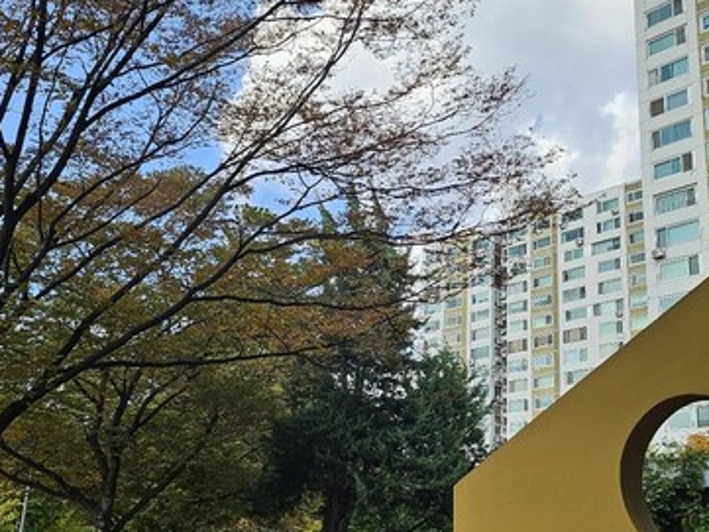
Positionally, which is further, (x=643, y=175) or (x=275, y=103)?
(x=643, y=175)

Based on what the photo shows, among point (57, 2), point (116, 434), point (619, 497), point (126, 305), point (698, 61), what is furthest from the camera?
point (698, 61)

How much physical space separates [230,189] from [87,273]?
3.19 m

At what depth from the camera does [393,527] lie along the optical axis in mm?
21691

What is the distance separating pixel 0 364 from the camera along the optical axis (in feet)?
28.4

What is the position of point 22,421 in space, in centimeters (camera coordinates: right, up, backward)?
(-560, -262, -1457)

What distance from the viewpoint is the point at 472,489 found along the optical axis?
19.7 feet

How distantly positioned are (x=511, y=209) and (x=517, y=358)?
54.6m

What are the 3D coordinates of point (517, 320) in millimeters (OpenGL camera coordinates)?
(12487, -4199, -64548)

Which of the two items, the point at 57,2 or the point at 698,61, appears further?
the point at 698,61

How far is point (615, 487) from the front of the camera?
478 cm

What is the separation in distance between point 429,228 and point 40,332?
4594 mm

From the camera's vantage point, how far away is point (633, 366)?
4.78 m

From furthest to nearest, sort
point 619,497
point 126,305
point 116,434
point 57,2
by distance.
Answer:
1. point 116,434
2. point 126,305
3. point 57,2
4. point 619,497

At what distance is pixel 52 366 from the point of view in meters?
9.25

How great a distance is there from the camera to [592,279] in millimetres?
54988

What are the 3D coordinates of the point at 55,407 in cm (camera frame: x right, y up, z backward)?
(-506, -240, -1463)

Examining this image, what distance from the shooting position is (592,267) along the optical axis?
55.1 m

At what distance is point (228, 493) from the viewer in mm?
19930

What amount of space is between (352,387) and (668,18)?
24.1 metres

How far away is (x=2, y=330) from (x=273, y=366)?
9.70 m

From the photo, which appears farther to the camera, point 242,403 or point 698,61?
point 698,61

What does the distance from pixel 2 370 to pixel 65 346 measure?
3.35ft
